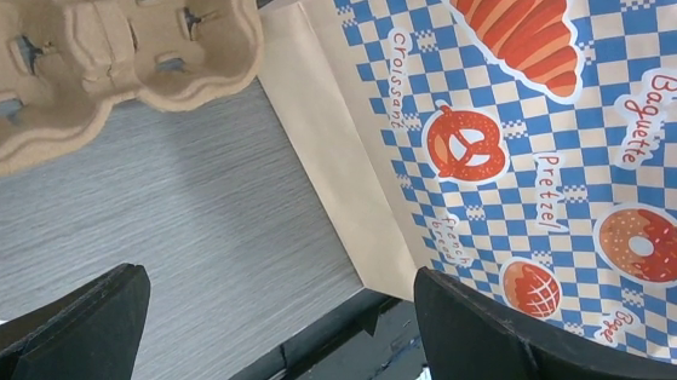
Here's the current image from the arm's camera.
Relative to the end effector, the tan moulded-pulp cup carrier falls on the left.
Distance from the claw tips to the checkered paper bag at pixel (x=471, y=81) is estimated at 17.0 cm.
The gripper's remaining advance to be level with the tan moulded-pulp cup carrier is 16.8 cm.
